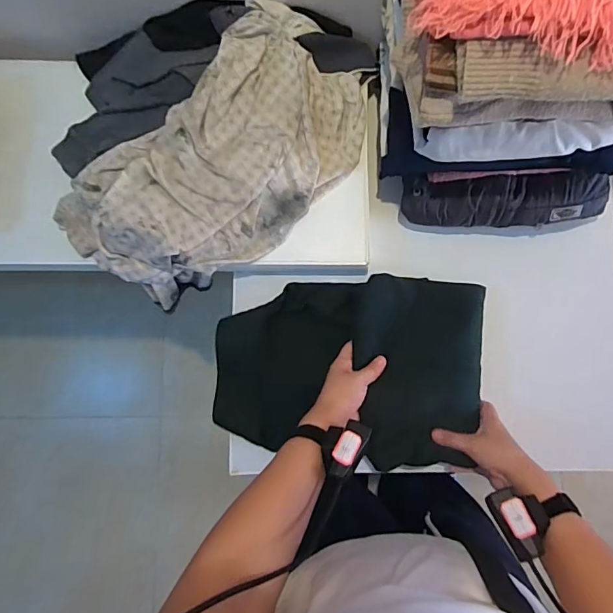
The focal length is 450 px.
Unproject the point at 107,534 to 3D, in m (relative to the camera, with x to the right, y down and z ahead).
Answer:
(-0.607, 0.701, 1.424)

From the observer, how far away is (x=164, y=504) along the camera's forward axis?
54.73 inches

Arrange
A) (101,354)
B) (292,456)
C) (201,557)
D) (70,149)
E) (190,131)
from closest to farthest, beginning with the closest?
(201,557)
(292,456)
(190,131)
(70,149)
(101,354)

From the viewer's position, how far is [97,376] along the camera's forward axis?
1.445 m

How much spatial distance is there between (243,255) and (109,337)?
36.43 inches

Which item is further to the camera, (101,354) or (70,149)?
(101,354)

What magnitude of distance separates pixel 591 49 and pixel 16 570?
71.81 inches

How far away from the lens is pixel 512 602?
392 millimetres

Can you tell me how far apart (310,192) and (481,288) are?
278 mm

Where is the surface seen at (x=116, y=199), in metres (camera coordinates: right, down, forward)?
(-0.237, -0.134, 0.596)

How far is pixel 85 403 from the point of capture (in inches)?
56.98

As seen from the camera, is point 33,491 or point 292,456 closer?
point 292,456

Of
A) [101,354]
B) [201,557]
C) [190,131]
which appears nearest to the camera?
[201,557]

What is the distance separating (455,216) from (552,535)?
414 mm

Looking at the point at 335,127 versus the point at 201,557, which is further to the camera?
the point at 335,127

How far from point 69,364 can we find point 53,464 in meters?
0.309

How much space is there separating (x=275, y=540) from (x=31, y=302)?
4.374 ft

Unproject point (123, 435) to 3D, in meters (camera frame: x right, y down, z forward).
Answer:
(-0.559, 0.399, 1.436)

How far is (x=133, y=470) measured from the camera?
144.0 centimetres

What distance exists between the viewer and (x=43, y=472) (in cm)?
144.6

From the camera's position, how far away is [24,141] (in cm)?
70.5

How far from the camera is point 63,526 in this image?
4.736 feet

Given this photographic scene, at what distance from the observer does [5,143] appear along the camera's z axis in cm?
70.2
